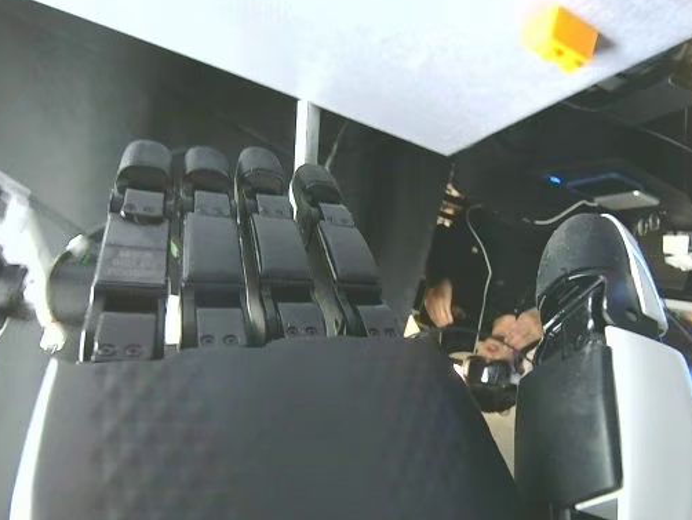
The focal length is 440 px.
i need the depth for the point at (656, 31) 22.1 centimeters
Find the distance between the point at (539, 8) and the camera. 24.3 centimeters
is the camera less than 19 centimeters away from the point at (425, 26) no
What distance separates the point at (663, 235) from the point at (656, 31)? 94.6 centimeters
As seen in the photo, which lies farther from the camera: the point at (663, 235) or the point at (290, 17)? the point at (663, 235)
What's the camera depth reading for the point at (43, 55)? 59.9 centimeters
